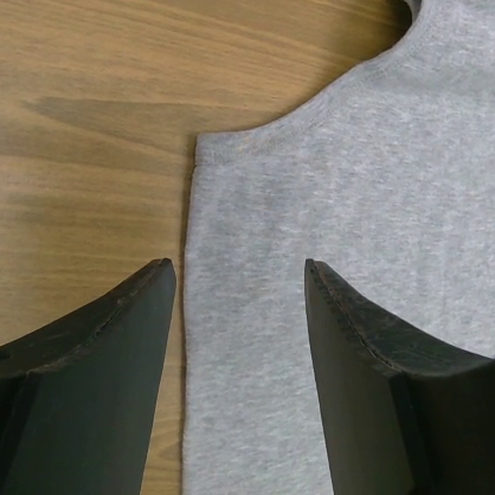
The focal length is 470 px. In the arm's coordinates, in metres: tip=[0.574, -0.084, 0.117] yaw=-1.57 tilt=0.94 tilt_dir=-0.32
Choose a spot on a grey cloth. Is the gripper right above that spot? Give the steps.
Grey cloth: at (457, 174)
Where the gripper would land: (174, 247)
Error right in the image ≈ 0.184 m
Error up in the image ≈ 0.040 m
Image right, in the arm's axes = (cos(yaw), sin(yaw)) = (cos(-1.57), sin(-1.57)) = (0.001, -1.000)
Image up, in the arm's axes = (-sin(yaw), cos(yaw)) = (1.000, 0.001)
Move = error right × image right + error up × image up = 0.184 × (0.001, -1.000) + 0.040 × (1.000, 0.001) = (0.040, -0.184) m
New position = tip + move = (0.574, -0.084) + (0.040, -0.184) = (0.614, -0.268) m
Length of the move = √(0.040² + (-0.184)²) = 0.188 m
Lined up (within 0.02 m)? 0.188 ≥ 0.02, so no
